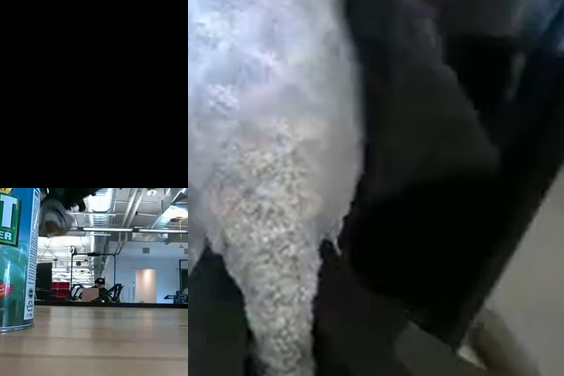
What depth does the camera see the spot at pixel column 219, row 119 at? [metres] 0.086 meters
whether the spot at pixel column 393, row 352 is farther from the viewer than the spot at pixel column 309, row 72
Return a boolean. false
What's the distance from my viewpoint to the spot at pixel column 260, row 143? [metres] 0.086 meters
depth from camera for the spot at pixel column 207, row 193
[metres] 0.087 meters
